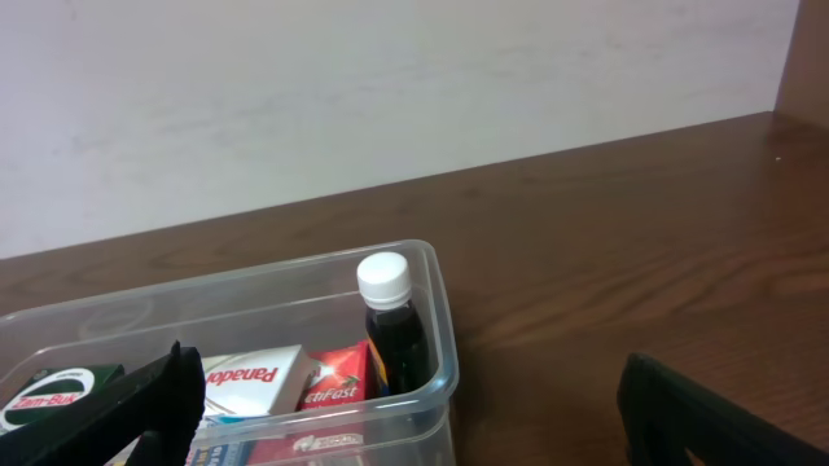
[INFO] the bottle cap seen at (384,280) - width: 2.6 cm
[INFO] the container seen at (286,303) observed depth: 29.0 cm
[INFO] the bottle cap seen at (384,280) distance from lens: 21.8 cm
